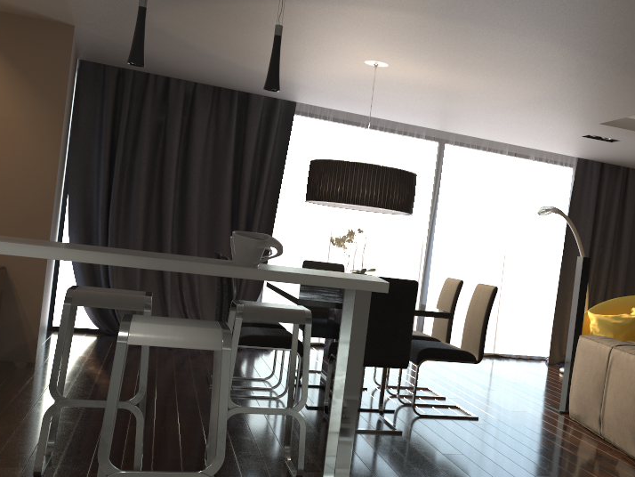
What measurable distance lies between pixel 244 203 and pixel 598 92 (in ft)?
12.6

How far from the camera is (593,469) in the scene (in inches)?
170

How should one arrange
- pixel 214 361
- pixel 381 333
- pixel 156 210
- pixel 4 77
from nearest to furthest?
pixel 214 361 → pixel 381 333 → pixel 4 77 → pixel 156 210

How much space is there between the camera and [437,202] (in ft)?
29.6

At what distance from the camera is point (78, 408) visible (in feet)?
15.9

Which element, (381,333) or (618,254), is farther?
(618,254)

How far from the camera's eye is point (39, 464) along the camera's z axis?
3472mm

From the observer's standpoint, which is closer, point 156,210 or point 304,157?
point 156,210

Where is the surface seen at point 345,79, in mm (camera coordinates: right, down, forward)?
(241, -1320, 6611)

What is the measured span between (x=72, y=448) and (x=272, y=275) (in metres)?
1.68

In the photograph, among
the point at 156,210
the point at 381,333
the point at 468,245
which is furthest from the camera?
the point at 468,245

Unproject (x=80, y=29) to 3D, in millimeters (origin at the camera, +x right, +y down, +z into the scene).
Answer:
(-1738, -1558, 6325)

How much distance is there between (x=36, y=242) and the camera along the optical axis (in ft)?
10.2

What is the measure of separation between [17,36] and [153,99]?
73.1 inches

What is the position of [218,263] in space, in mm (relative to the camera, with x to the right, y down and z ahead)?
(-360, 95, 3018)

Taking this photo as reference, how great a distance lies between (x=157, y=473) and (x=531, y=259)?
7.46 metres

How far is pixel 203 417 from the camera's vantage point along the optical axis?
4860 mm

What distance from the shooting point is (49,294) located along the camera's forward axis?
7.45 m

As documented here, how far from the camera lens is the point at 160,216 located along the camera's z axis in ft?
26.0

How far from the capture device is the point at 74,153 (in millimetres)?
7796

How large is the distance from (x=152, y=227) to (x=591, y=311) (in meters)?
4.57

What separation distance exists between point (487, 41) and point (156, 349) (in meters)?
4.22

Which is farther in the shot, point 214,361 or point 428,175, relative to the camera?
point 428,175
